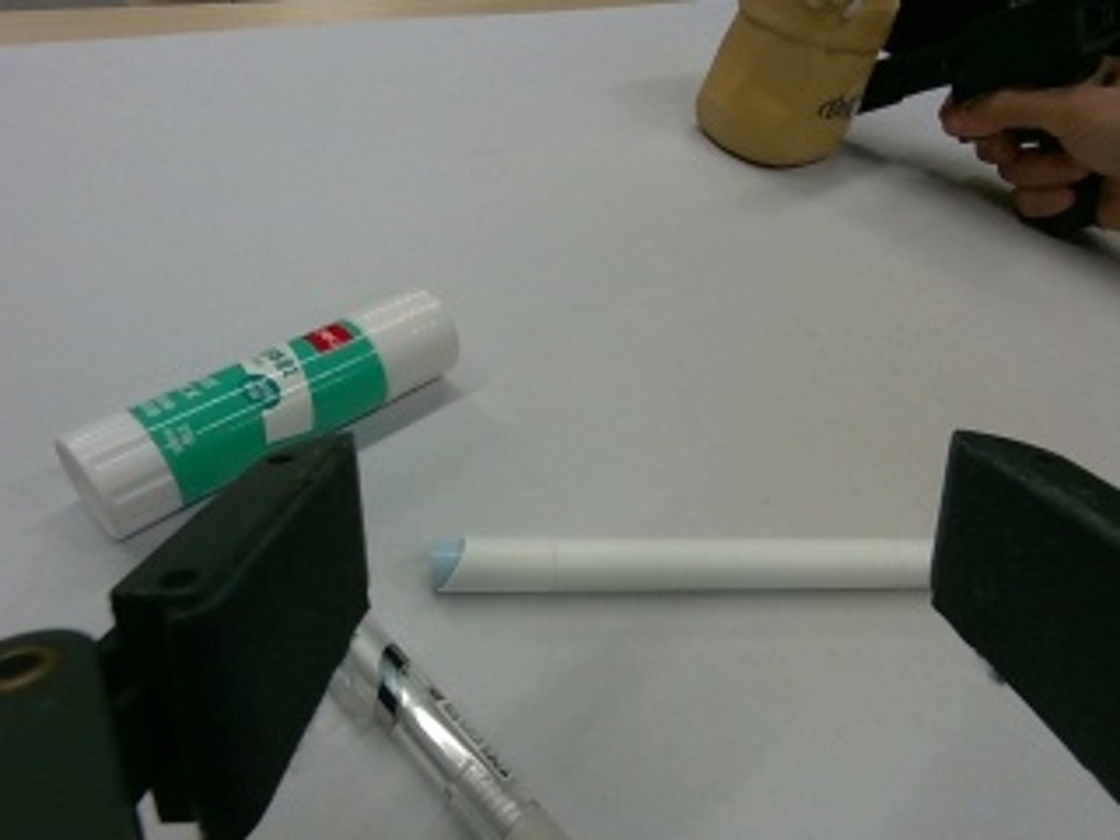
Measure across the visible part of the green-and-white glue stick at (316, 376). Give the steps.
Actual size ≈ 9.6 cm
Endpoints: (81, 493), (445, 312)
Size in the image = √((445 - 81)² + (493 - 312)²) = 407 px
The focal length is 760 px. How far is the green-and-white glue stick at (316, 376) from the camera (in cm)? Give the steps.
Distance from the camera = focal length × actual size / size in the image = 760 × 9.6 / 407 = 17.9 cm
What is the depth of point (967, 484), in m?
0.090
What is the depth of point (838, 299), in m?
0.305
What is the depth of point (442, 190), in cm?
30.7
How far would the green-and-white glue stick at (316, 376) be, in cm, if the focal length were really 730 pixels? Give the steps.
Distance from the camera = focal length × actual size / size in the image = 730 × 9.6 / 407 = 17.2 cm
